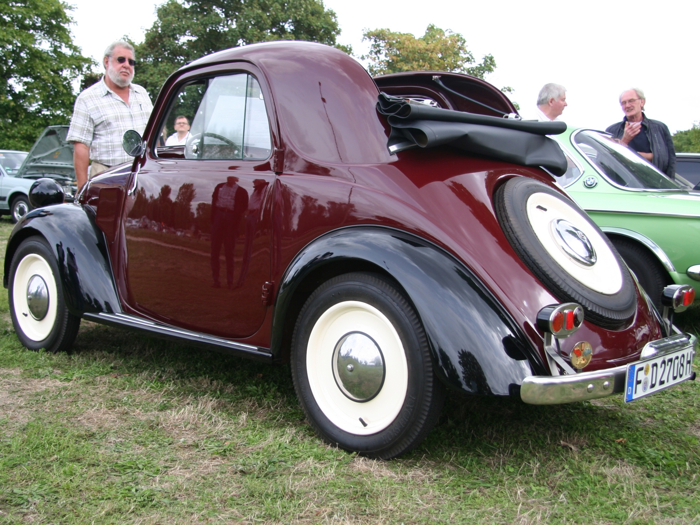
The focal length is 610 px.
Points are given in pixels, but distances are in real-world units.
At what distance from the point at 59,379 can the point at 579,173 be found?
3.97 metres

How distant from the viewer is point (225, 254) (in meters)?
2.96

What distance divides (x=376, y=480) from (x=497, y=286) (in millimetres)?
858

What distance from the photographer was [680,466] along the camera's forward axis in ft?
8.18

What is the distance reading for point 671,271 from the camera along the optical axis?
14.1 ft

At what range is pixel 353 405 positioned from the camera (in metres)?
2.56

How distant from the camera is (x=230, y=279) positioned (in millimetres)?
2951

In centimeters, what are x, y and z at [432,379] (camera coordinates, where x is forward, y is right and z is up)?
(228, 31, -44)

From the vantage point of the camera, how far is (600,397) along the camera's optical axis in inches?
89.0

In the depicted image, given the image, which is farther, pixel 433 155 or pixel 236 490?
pixel 433 155

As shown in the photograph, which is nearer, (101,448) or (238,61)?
(101,448)

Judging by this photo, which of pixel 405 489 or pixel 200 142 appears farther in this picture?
pixel 200 142

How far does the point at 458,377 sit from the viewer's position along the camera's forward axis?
7.14 feet

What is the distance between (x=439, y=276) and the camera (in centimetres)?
232

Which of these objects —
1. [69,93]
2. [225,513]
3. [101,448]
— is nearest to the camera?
[225,513]

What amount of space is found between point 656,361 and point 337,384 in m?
1.28

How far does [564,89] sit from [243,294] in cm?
437

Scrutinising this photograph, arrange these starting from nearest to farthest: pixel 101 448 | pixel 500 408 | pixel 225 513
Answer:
pixel 225 513 < pixel 101 448 < pixel 500 408

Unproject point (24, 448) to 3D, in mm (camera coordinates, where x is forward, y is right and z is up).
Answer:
(2512, -1336, -764)

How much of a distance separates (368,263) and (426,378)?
53 centimetres

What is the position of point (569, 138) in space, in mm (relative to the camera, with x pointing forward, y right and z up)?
(5000, 1795, 1009)

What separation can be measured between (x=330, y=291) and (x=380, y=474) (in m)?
0.75

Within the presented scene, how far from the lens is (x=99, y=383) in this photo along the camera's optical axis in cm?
342
